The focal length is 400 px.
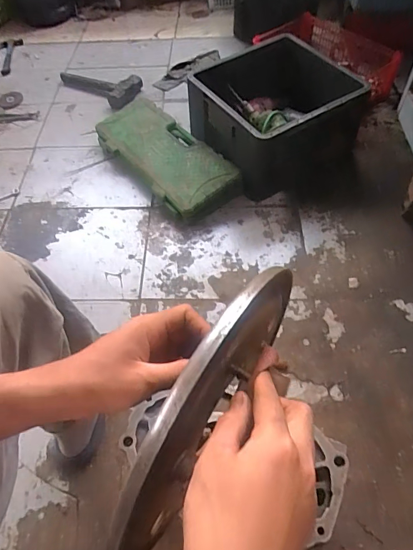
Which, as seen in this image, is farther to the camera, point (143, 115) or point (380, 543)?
point (143, 115)

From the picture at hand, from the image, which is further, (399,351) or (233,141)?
(233,141)

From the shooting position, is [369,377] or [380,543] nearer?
[380,543]

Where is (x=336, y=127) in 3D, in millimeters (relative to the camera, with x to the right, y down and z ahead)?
(335, -382, 1044)

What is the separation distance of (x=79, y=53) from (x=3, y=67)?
281 mm

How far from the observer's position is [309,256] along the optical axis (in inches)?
39.97

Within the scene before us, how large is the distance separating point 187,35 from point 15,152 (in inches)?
35.97

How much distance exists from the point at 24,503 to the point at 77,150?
3.082 feet

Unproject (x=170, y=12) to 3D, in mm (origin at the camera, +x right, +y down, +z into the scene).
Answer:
(-142, -1043, 1570)

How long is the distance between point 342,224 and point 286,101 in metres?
0.441

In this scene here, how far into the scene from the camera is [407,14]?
131.9 centimetres

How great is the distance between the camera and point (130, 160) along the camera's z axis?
1.159m

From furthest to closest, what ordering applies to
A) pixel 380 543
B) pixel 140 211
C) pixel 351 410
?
1. pixel 140 211
2. pixel 351 410
3. pixel 380 543

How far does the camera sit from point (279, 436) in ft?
0.775

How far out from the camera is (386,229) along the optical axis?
1070mm

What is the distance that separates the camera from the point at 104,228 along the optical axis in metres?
1.074

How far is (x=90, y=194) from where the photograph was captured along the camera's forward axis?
114.1 centimetres

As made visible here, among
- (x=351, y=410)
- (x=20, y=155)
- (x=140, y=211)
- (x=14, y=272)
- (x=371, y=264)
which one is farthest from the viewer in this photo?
(x=20, y=155)

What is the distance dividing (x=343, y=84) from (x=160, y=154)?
59.3cm

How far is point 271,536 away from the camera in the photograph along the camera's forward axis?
0.207 metres

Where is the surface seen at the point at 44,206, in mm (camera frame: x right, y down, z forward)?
(-456, -193, 1116)

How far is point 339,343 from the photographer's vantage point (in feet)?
2.907

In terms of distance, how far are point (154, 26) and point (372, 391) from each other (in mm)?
1519
